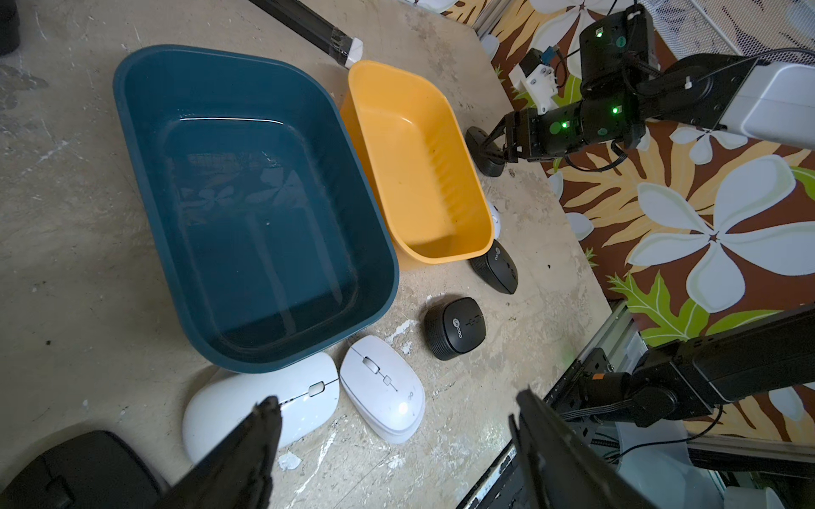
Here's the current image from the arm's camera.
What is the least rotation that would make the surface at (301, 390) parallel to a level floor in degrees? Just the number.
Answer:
13
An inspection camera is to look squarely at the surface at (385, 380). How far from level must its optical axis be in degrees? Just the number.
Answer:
78
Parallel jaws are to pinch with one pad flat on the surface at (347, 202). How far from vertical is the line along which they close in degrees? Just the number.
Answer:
84
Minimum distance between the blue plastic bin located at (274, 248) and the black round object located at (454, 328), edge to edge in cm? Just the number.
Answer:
7.4
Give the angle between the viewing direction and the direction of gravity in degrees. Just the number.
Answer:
39
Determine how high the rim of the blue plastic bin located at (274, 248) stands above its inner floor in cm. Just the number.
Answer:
6.2
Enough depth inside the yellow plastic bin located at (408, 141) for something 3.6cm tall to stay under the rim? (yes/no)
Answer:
Yes
